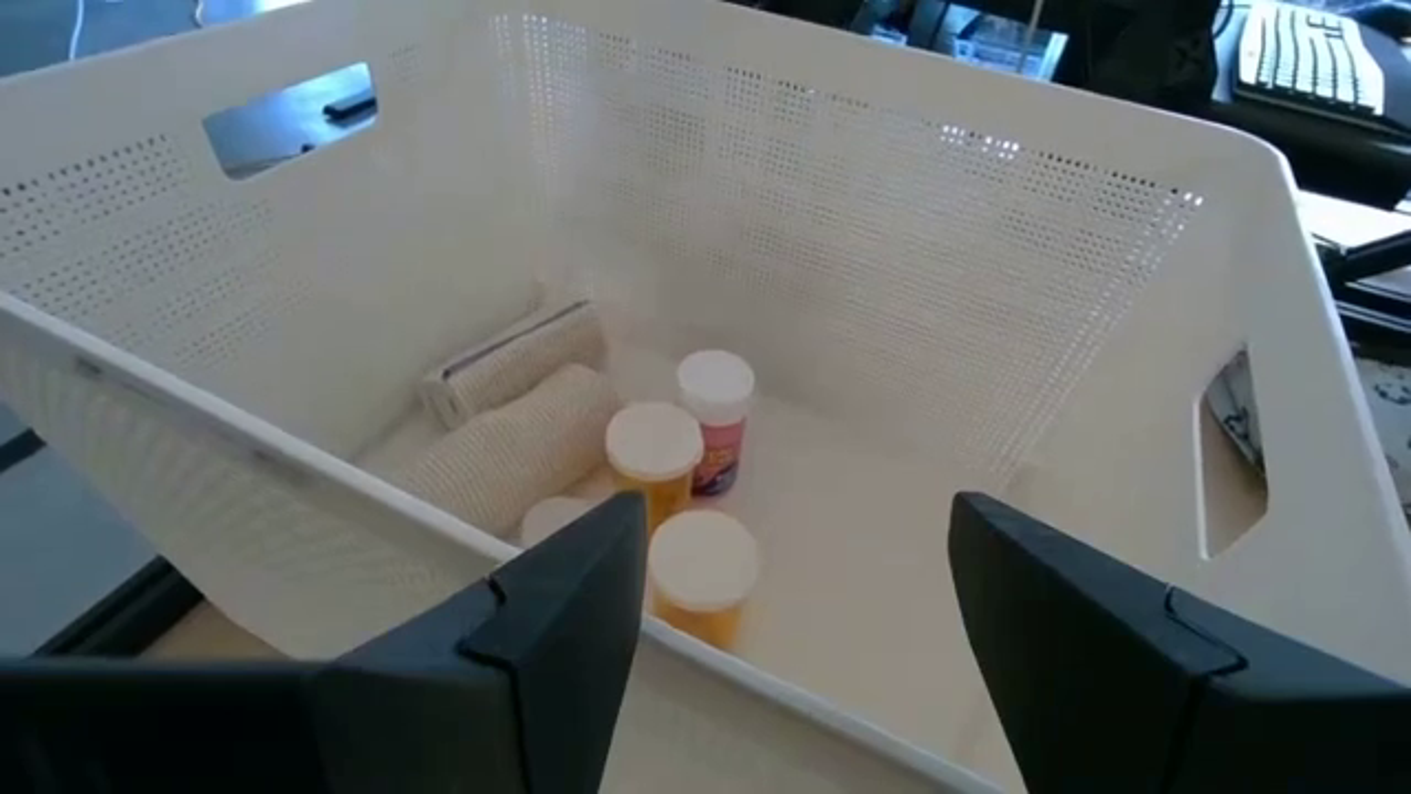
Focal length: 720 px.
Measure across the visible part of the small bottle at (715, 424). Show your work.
True size: about 7.9 cm
Edge pixels: (715, 351), (715, 495)
Apparent size = 495 - 351 = 144 px
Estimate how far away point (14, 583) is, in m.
0.32
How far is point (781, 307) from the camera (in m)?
0.39
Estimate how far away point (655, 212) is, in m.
0.40
